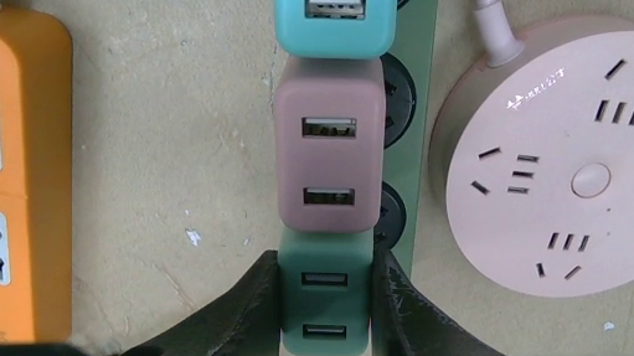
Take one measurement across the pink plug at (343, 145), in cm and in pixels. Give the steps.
Physical span ~ 2.5 cm
Opposite edges: (276, 144), (382, 146)
Apparent span = sqrt((382 - 276)**2 + (146 - 144)**2) = 106 px
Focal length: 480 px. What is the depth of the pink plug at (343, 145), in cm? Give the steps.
Depth = focal length * physical span / apparent span = 480 * 2.5 / 106 = 11.3 cm
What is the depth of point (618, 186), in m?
0.177
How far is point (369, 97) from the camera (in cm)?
10.7
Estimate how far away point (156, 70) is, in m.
0.179
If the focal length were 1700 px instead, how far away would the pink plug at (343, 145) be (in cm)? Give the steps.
Depth = focal length * physical span / apparent span = 1700 * 2.5 / 106 = 40.1 cm
